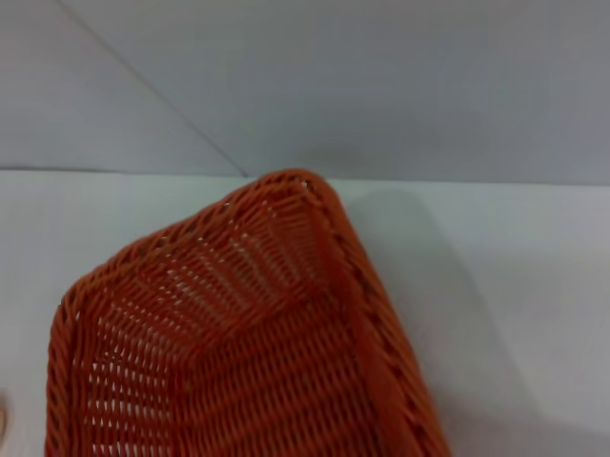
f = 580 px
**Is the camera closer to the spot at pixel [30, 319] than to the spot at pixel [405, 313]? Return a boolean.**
False

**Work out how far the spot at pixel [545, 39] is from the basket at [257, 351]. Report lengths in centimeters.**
roughly 28.5 centimeters

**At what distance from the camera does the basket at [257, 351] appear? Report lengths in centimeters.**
Around 43.3 centimeters.

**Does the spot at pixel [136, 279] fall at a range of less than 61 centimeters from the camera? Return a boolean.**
True

